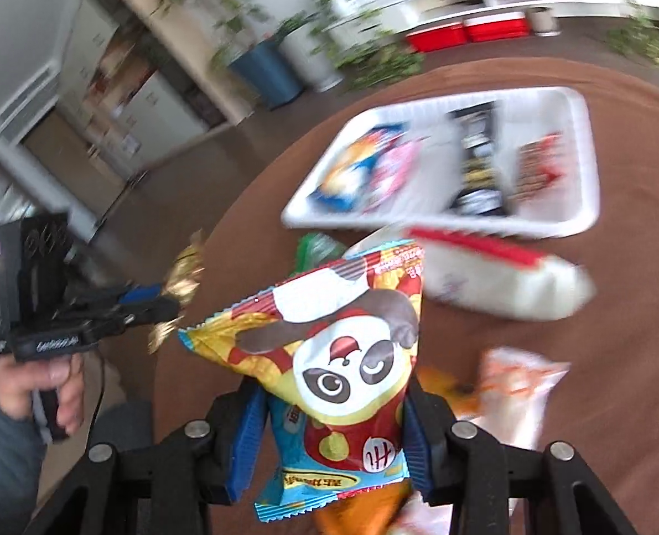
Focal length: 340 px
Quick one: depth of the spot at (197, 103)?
2.90 meters

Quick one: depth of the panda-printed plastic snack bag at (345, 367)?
0.08 meters

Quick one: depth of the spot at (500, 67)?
0.36 meters

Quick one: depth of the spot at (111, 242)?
3.31 meters

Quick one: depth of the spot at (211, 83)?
2.60 meters

